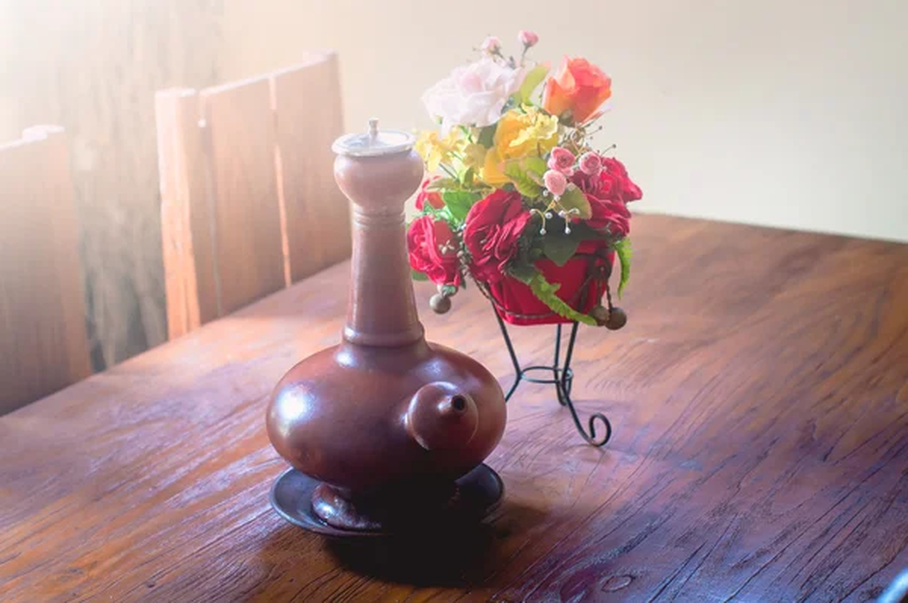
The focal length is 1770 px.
Ignore everything else; how wide is the flower arrangement? That'd be about 0.8 ft.
Give your best guess for how wide the clay kettle is. I'd say 0.5 ft.
Work out how long the clay kettle is. That's around 1.0 ft.
Distance, the red fabric planter at (569,290) to the flower arrangement at (522,190)? Estimated: 0.3 ft.
Which sits closer to the camera, the flower arrangement or the chair backrest at (250,190), in this frame? The flower arrangement is in front.
Report the depth value at the clay kettle. The camera is 4.2 ft from the clay kettle.
In this picture, how far from the camera is the metal stand? It's 4.9 ft away.
